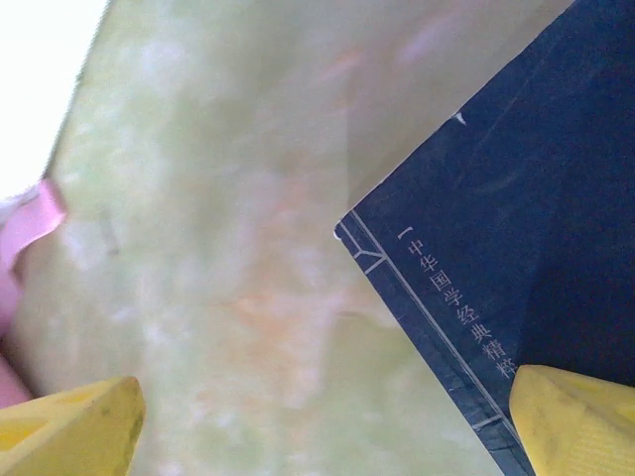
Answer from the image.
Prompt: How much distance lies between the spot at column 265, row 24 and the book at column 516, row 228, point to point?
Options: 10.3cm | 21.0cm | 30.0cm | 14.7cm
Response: 10.3cm

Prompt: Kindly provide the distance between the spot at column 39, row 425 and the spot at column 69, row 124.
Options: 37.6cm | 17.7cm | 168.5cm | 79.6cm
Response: 17.7cm

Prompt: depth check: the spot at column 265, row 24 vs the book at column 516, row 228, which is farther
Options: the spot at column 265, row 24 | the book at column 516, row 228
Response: the spot at column 265, row 24

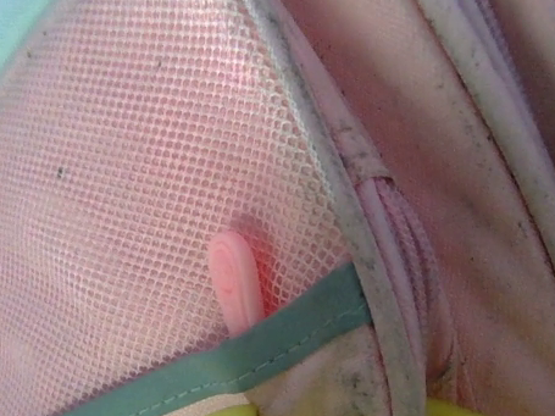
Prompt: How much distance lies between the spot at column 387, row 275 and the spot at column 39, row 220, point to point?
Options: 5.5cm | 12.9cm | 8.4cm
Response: 8.4cm

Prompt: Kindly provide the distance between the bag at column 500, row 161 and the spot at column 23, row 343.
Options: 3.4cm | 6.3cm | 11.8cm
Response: 11.8cm

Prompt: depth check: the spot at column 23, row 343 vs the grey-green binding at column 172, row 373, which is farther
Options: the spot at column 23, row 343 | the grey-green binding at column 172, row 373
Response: the spot at column 23, row 343

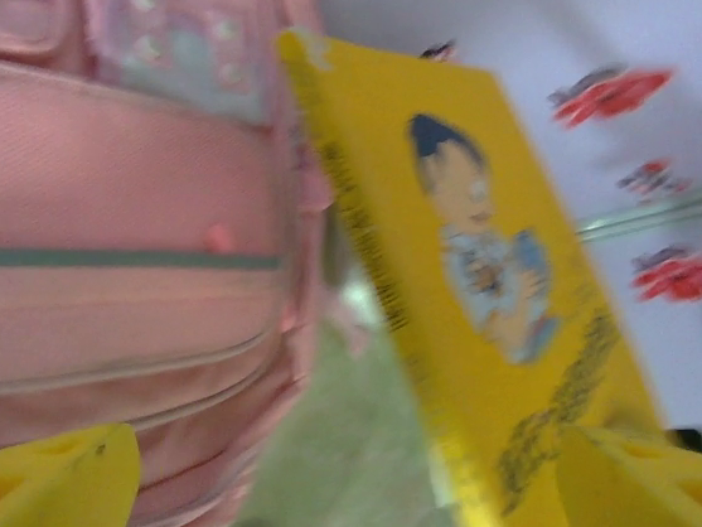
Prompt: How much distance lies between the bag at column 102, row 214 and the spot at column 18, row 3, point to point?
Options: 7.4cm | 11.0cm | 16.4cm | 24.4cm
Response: 11.0cm

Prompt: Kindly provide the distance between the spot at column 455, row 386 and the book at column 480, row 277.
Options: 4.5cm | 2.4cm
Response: 4.5cm

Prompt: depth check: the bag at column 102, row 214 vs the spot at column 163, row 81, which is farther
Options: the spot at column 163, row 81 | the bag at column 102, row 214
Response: the spot at column 163, row 81

